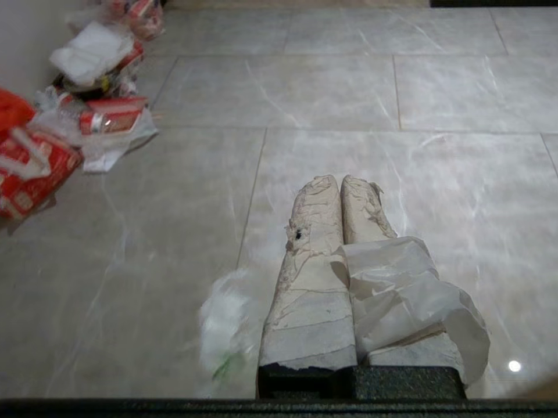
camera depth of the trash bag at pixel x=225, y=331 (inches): 31
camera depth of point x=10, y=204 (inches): 39
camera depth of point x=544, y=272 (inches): 31
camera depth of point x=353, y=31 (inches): 57
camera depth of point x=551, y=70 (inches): 47
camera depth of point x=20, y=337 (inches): 33
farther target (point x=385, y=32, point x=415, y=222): point x=385, y=32
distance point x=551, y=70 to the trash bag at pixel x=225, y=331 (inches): 52
